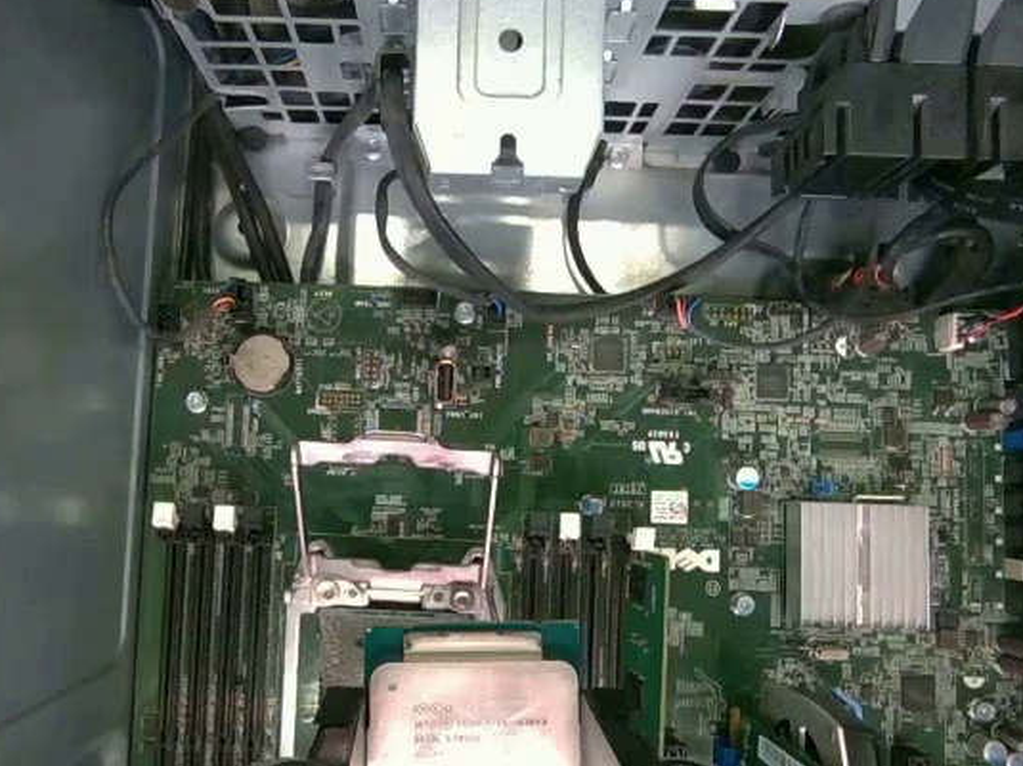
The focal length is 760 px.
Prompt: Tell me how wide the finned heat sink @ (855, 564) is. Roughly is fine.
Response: 5cm

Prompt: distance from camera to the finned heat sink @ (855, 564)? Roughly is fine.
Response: 25cm

